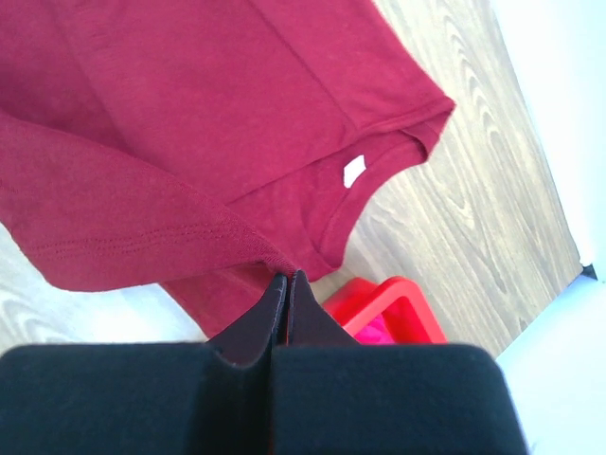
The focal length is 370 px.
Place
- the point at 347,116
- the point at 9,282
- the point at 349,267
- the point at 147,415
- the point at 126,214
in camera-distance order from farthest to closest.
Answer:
the point at 349,267 > the point at 347,116 > the point at 9,282 > the point at 126,214 > the point at 147,415

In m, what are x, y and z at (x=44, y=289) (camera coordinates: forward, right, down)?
(0.274, -0.195, 0.045)

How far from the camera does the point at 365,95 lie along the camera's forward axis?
0.337 metres

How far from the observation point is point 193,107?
28.7 cm

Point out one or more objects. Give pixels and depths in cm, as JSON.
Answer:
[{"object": "shirt", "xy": [189, 123], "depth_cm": 28.8}]

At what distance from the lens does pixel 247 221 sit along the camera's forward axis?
0.320m

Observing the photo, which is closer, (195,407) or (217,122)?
(195,407)

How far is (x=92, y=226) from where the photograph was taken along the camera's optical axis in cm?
18.8

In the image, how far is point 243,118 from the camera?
0.991 ft

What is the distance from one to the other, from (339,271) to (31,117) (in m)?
0.275

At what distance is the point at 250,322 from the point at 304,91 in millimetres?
265

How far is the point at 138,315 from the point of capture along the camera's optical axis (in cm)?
30.2

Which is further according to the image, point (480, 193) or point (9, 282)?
point (480, 193)

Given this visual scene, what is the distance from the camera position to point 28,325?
10.81 inches

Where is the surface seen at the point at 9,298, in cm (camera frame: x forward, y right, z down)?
(26.7, -21.5, 5.0)

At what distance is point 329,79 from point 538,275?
373mm

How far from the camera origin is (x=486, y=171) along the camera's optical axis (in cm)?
41.6

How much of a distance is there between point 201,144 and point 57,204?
12.3 cm
